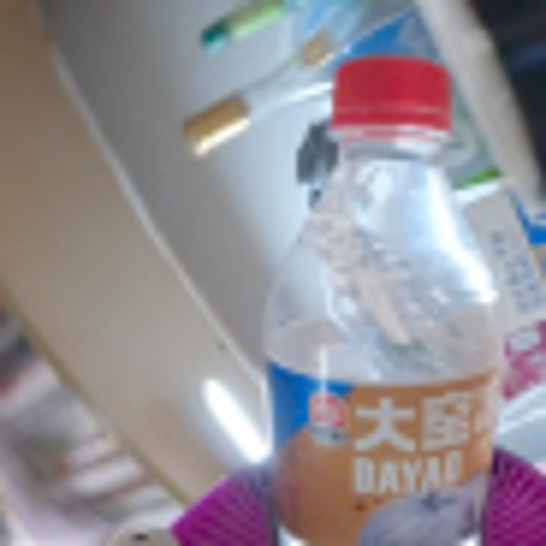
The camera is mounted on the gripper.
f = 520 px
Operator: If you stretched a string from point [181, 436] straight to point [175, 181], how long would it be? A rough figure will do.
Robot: about 14 in
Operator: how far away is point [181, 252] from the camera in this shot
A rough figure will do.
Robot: about 31 in
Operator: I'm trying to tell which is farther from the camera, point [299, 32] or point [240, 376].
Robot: point [240, 376]
